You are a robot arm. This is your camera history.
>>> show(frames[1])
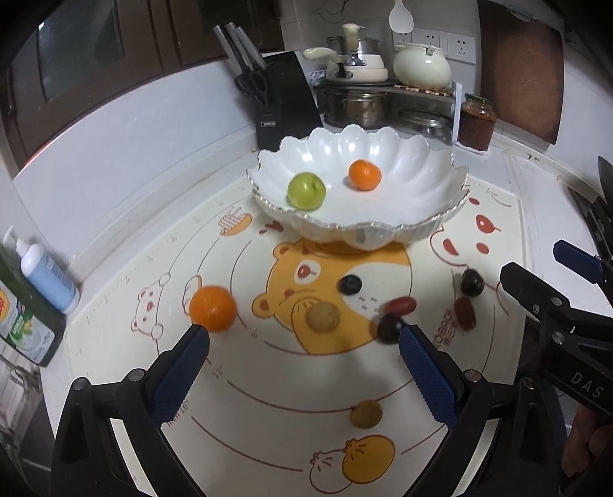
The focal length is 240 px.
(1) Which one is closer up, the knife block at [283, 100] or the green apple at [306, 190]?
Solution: The green apple is closer.
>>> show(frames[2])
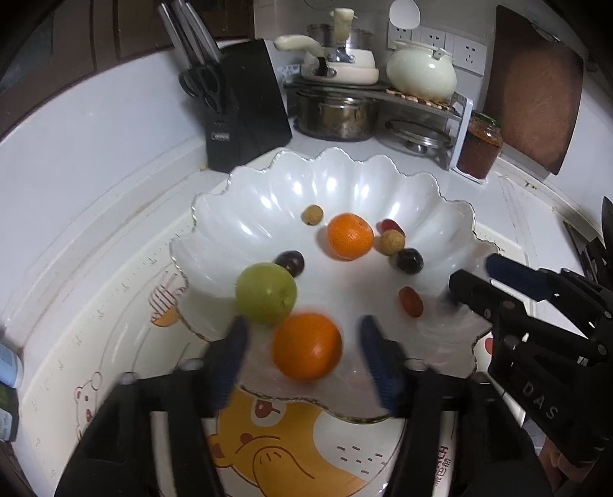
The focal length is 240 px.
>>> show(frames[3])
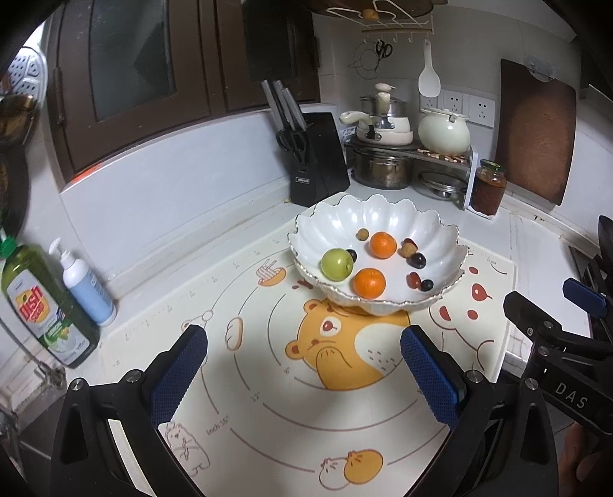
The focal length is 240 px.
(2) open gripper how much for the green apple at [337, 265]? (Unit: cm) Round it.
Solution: Around 5 centimeters, I'd say.
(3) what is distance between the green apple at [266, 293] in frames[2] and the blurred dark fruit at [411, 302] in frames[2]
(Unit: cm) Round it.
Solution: My estimate is 12 centimeters.
